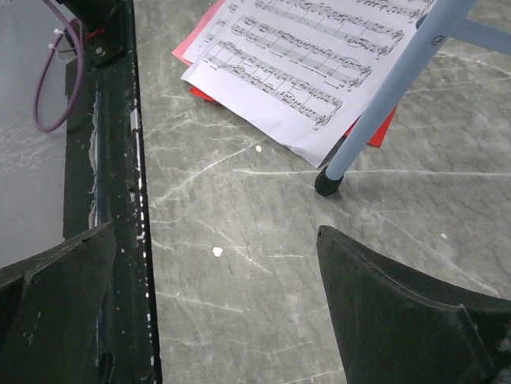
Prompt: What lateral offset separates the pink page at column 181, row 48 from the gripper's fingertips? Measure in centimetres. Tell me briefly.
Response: It comes to 5.3 cm left.

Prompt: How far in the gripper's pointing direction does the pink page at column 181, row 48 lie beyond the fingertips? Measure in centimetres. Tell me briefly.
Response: Around 34.1 cm to go.

